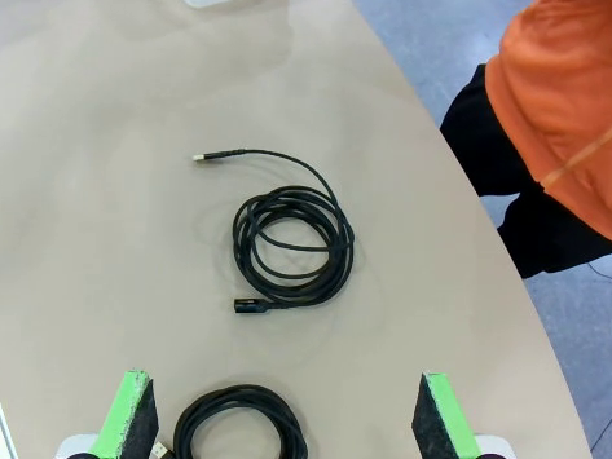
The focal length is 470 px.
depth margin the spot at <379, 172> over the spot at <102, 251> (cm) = 8.9
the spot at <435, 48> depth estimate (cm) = 193.5
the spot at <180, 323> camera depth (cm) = 45.1
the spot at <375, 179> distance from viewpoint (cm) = 55.1
